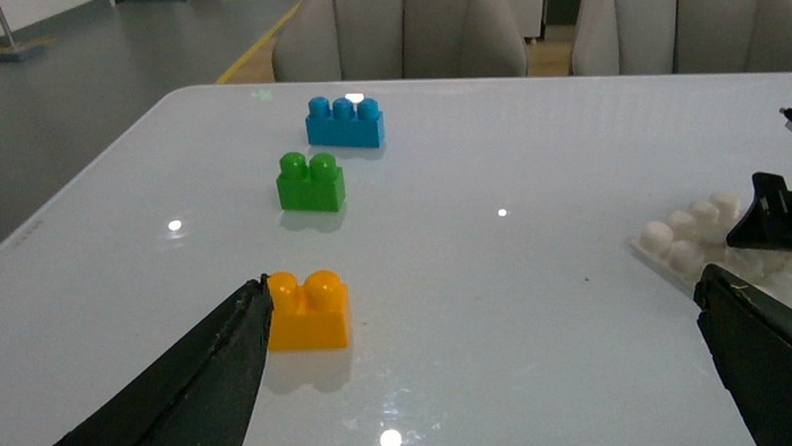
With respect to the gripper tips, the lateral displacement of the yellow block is 90mm to the left.
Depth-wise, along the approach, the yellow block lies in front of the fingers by 200mm.
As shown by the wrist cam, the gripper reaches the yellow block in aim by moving down.
